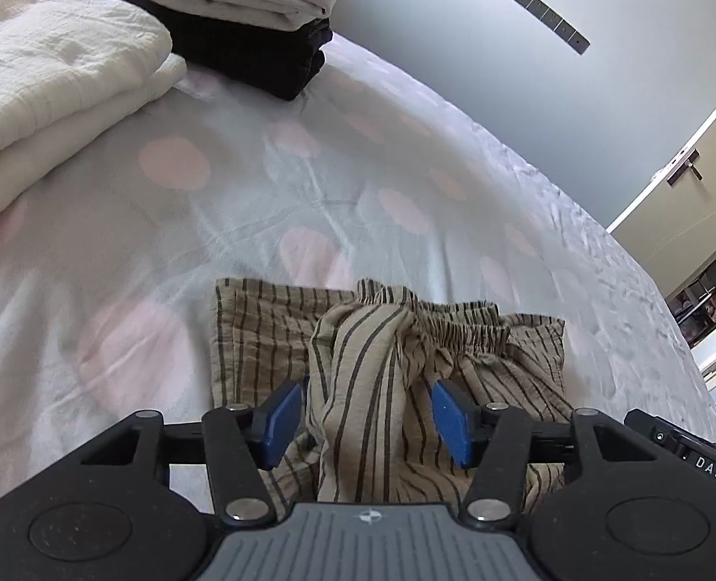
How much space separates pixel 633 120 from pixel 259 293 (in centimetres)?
214.4

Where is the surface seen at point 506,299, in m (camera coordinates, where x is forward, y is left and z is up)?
(0.472, -0.179, -0.011)

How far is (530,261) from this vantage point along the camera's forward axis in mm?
599

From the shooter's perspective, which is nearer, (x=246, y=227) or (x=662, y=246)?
(x=246, y=227)

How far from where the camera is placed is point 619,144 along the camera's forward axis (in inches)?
66.36

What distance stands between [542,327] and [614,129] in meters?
1.865

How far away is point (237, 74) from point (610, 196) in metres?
2.044

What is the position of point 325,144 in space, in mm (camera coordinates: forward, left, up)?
(477, 40, 178)

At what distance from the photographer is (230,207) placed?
31.8cm

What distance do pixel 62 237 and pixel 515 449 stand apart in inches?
10.61

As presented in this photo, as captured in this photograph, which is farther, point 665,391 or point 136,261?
point 665,391

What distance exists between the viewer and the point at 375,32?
5.393 feet

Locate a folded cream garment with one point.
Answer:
(20, 90)

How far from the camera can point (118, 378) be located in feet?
0.611

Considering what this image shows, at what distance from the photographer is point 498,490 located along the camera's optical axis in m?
0.063

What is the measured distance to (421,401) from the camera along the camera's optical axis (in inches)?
9.33

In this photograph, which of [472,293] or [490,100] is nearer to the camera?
[472,293]

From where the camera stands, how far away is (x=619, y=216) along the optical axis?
188.3 cm
